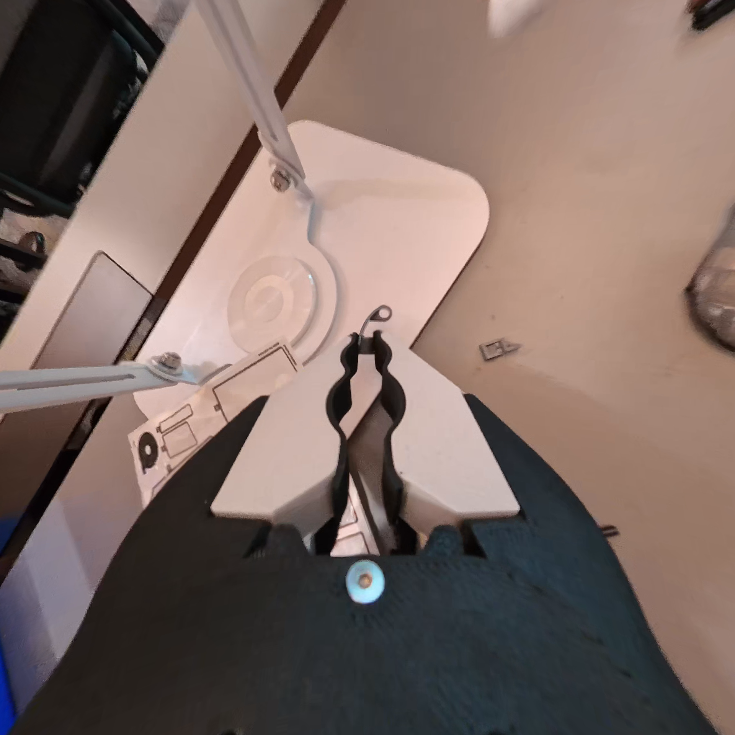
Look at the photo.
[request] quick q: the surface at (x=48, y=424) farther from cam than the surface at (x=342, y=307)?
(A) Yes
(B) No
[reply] (A)
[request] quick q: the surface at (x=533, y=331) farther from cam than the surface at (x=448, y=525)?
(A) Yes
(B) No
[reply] (A)
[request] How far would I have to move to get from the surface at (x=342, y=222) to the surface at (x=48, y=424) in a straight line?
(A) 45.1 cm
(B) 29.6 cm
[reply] (B)
